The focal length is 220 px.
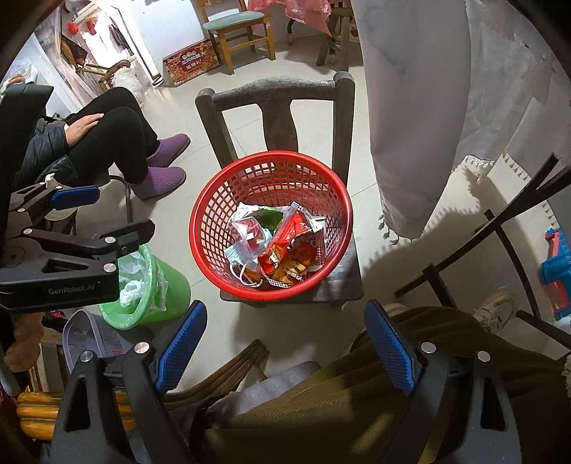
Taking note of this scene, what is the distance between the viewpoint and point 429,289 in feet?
1.91

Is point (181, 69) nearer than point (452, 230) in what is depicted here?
No

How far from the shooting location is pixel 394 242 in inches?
26.03

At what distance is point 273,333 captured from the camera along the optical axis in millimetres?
607

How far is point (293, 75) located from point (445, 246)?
1260 millimetres

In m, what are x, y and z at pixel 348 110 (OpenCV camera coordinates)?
(0.095, -0.204, 0.284)

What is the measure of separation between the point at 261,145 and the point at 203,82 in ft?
3.19

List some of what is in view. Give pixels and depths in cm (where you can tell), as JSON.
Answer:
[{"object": "red basket", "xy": [271, 164], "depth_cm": 30.6}, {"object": "green bin", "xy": [171, 286]}, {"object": "trash", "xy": [282, 246], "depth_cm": 27.4}]

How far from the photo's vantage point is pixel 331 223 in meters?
0.31

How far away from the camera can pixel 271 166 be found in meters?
0.31

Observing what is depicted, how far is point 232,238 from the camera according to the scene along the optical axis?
0.35 metres

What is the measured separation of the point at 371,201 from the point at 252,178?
20.95 inches

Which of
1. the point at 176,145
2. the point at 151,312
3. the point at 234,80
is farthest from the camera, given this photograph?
the point at 234,80

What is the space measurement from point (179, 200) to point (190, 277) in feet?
1.09

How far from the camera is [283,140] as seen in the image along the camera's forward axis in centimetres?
35.1

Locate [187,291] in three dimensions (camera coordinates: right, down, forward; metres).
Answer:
(-0.324, 0.156, 0.652)

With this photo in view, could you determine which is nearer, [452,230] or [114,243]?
[114,243]

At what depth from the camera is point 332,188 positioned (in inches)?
10.85
